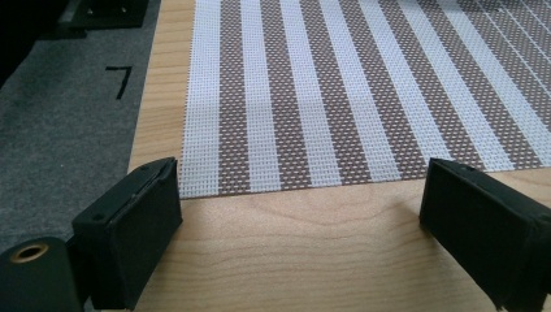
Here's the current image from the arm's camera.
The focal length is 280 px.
From the look of it, the point at 359,73 is 5.3 inches from the camera.
Straight-line distance, the placemat located at 325,98 to the point at 24,108: 49.6 inches.
The placemat located at 325,98 lies at roughly 5.0 inches from the camera.
The distance from the camera to the point at 44,47 is 45.1 inches.
The picture puts the point at 494,43 at a depth of 5.7 inches.
Of the point at 134,69 and the point at 368,286, the one farther from the camera is the point at 134,69.
